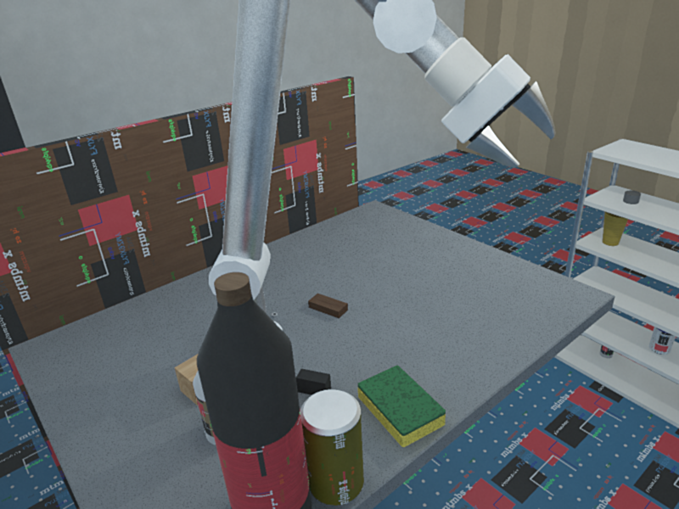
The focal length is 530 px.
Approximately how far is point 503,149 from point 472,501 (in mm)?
1216

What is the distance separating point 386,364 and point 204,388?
0.390m

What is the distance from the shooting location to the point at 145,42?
2594 millimetres

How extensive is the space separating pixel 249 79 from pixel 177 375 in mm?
427

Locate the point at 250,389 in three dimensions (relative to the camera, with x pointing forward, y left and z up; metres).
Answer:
(0.453, 0.076, -0.117)

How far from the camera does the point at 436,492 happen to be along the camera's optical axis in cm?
155.9

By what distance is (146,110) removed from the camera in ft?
8.908

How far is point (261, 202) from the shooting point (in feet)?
2.303

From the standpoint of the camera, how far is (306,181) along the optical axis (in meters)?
1.287

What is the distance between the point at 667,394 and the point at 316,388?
1.618 metres

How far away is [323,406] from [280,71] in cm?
39.1

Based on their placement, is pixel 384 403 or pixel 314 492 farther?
pixel 384 403

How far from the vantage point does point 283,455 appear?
0.506 metres

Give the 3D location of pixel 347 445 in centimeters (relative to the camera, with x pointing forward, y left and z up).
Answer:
(55.7, -0.9, -20.3)

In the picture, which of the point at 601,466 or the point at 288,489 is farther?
the point at 601,466

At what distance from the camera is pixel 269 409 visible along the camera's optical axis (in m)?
0.471

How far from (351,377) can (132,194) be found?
0.564 metres

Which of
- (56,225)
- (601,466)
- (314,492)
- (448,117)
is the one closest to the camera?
(314,492)

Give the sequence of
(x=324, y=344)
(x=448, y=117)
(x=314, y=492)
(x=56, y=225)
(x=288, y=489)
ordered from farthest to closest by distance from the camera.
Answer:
(x=56, y=225), (x=324, y=344), (x=448, y=117), (x=314, y=492), (x=288, y=489)

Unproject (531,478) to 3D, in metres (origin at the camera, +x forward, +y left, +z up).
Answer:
(1.585, -0.579, -0.673)

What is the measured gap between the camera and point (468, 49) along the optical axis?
62.9cm

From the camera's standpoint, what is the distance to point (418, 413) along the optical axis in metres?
0.682
